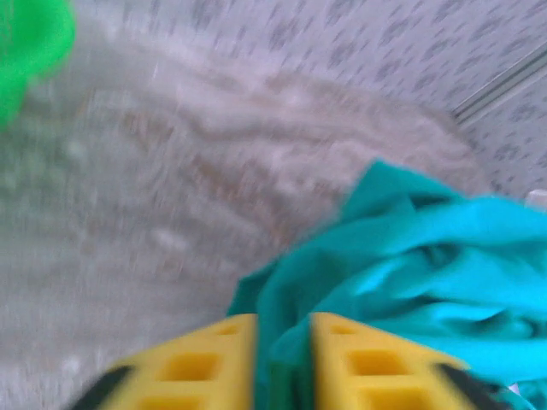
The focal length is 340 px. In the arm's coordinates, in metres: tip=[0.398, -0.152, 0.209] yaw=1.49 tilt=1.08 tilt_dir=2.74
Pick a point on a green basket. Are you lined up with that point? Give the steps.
Green basket: pixel (37, 27)
Where the gripper would land if lowered vertically: (144, 378)
Offset right in the image ≈ -0.129 m
Offset up in the image ≈ 0.204 m
Image right, in the arm's axes = (cos(yaw), sin(yaw)) = (cos(1.49), sin(1.49)) = (0.081, 0.997)
Image up, in the arm's axes = (-sin(yaw), cos(yaw)) = (-0.997, 0.081)
Move = offset right · image right + offset up · image up = -0.129 · (0.081, 0.997) + 0.204 · (-0.997, 0.081) = (-0.214, -0.112) m
New position = tip + move = (0.398, -0.152) + (-0.214, -0.112) = (0.184, -0.264) m
Distance to move = √((-0.214)² + (-0.112)²) = 0.242 m
Lined up (within 0.02 m)? 0.242 ≥ 0.02, so no
